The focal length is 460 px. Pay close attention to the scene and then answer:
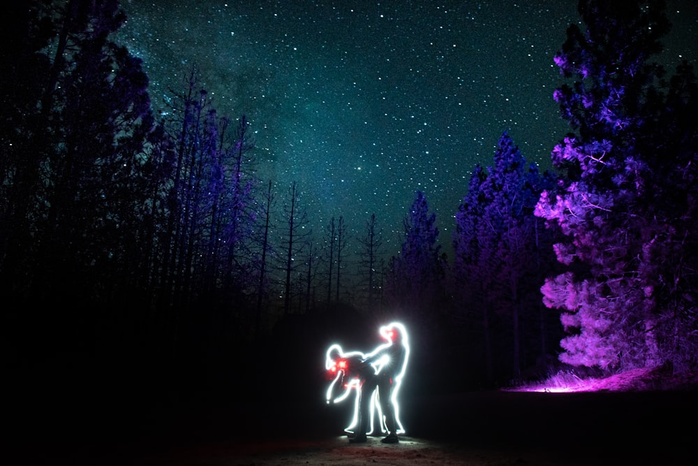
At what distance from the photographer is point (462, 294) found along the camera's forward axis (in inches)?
1383

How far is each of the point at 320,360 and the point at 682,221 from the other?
21.4m

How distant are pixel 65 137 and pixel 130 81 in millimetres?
6813

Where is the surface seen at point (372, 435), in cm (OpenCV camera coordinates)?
(53, 462, 1039)

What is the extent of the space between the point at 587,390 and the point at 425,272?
28259 mm

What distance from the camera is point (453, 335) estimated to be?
4359 centimetres

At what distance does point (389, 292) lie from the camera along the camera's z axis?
148ft

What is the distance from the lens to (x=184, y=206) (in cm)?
2309

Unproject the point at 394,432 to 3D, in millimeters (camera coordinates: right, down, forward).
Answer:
(944, 4107, 9406)

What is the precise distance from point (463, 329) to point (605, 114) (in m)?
28.4

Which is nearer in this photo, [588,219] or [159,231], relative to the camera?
[588,219]

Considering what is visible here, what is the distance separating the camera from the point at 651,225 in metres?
14.5

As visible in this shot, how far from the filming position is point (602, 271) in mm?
15859

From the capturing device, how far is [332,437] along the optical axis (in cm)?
1070

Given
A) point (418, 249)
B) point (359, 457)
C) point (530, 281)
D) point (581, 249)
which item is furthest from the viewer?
point (418, 249)

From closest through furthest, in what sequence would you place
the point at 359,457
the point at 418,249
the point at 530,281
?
the point at 359,457, the point at 530,281, the point at 418,249

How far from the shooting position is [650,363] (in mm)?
14867

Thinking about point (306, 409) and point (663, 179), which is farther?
point (306, 409)

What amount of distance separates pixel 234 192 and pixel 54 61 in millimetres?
13656

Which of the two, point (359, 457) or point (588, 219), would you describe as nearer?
point (359, 457)

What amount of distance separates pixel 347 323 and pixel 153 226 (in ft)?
60.5

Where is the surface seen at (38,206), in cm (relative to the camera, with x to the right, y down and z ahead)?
(-955, -82, 1402)

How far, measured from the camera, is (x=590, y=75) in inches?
667
